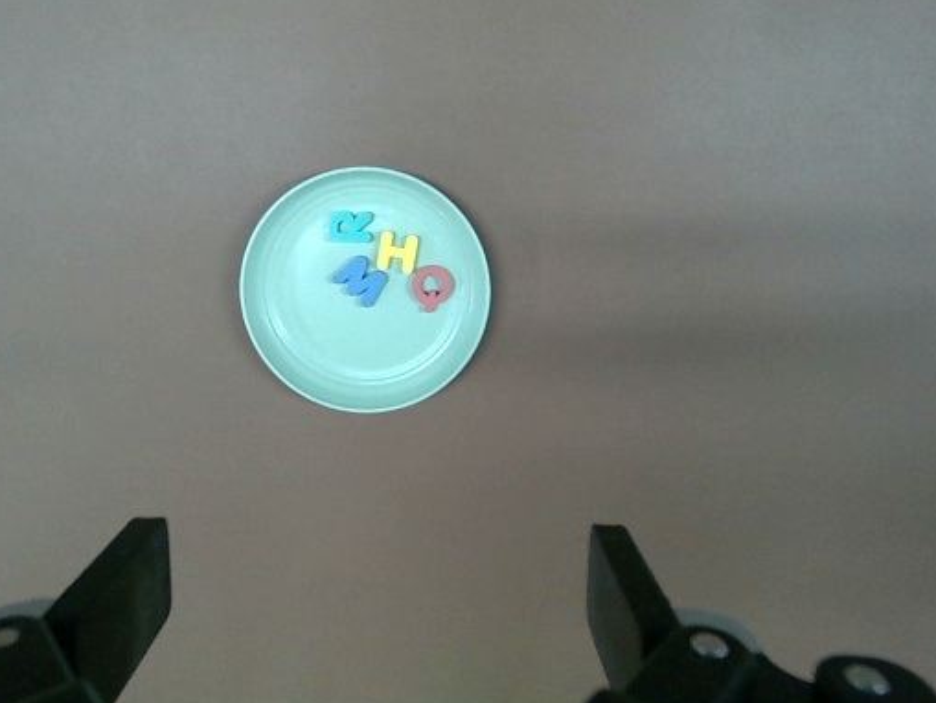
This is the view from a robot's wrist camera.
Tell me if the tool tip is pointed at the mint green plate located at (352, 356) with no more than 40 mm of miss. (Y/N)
N.
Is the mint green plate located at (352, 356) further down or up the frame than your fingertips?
Up.
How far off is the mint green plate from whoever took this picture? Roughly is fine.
Roughly 598 mm.
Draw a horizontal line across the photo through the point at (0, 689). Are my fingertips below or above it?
Above.
